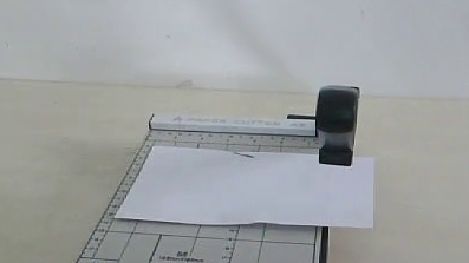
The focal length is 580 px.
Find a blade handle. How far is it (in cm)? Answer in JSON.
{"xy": [338, 125], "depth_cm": 34.3}
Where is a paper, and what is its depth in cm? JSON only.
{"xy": [255, 188], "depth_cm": 48.5}
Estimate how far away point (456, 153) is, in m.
0.584
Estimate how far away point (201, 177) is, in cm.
50.0
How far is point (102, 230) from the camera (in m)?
0.449
